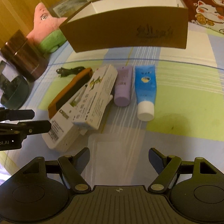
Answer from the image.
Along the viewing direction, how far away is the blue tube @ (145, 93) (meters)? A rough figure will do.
It's 0.22 m away.
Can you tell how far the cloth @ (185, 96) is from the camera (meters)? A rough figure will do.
Around 0.21 m.
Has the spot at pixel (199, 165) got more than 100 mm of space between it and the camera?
No.
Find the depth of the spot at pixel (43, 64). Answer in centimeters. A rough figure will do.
It's about 40 cm away.
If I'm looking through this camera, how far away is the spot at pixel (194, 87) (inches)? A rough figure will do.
8 in.
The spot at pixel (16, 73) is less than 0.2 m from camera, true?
No.
